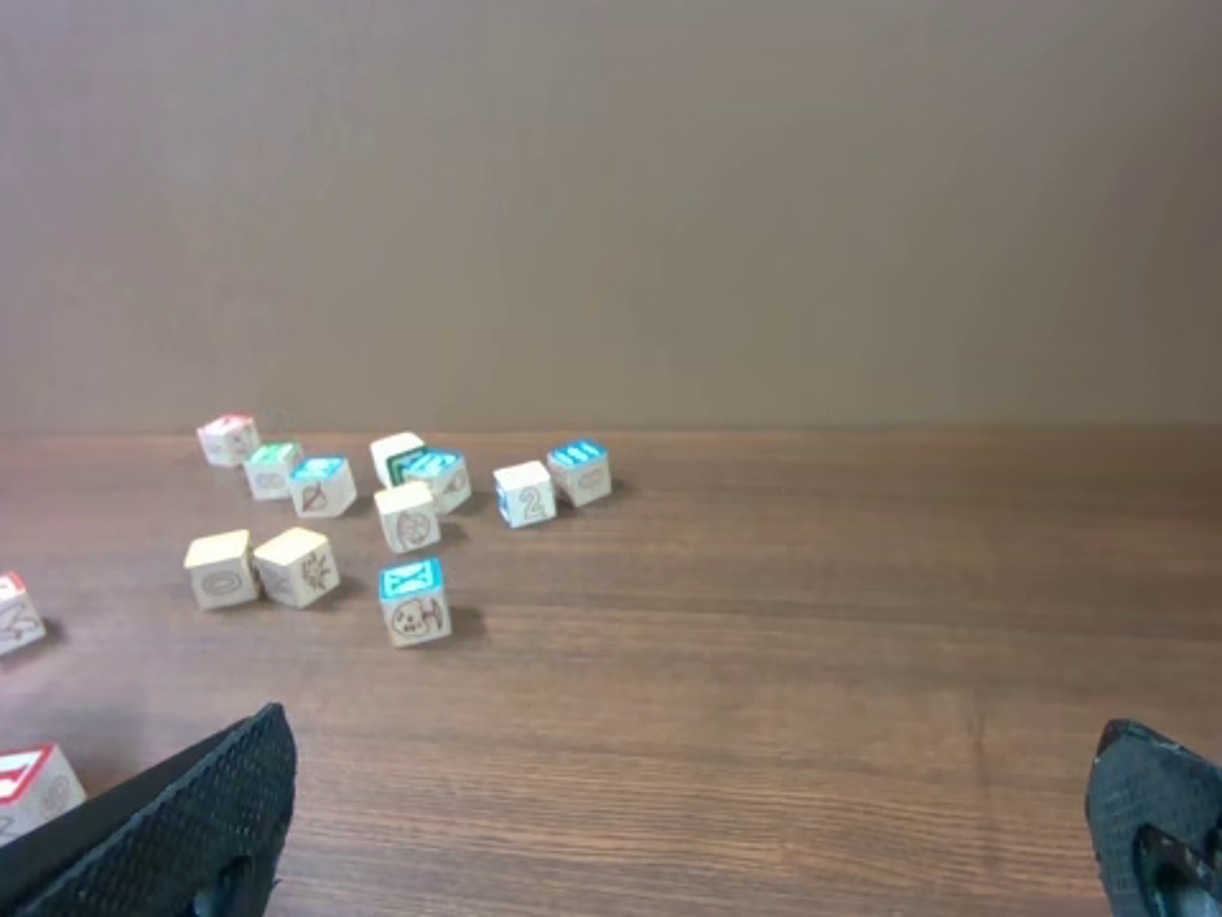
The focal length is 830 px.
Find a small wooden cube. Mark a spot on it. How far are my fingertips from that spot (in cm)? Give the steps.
Where the fingertips would meet: at (690, 759), depth ~ 9.5 cm
Small wooden cube: at (296, 564), depth ~ 44.7 cm
Forward = object depth - fingertip depth = 44.7 - 9.5 = 35.2 cm
Right of the fingertips ~ -21.5 cm
Down from the fingertips ~ 2.4 cm
Total distance = sqrt(forward**2 + right**2 + down**2) = sqrt(35.2**2 + (-21.5)**2 + 2.4**2) = 41.3 cm
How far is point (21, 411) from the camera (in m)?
0.72
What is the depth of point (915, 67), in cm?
52.4
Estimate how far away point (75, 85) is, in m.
0.59
